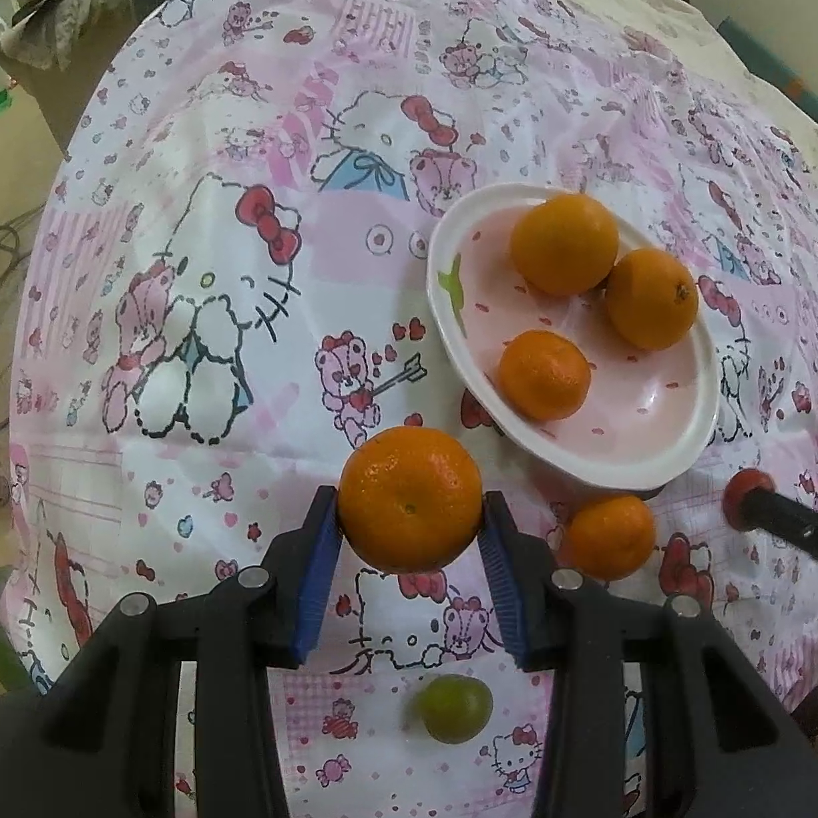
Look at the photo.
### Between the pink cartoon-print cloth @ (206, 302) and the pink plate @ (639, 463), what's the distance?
~216 millimetres.

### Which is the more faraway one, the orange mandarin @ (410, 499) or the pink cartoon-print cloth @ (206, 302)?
The pink cartoon-print cloth.

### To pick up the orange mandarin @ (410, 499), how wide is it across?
~39 millimetres.

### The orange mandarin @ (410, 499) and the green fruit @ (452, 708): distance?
~100 millimetres.

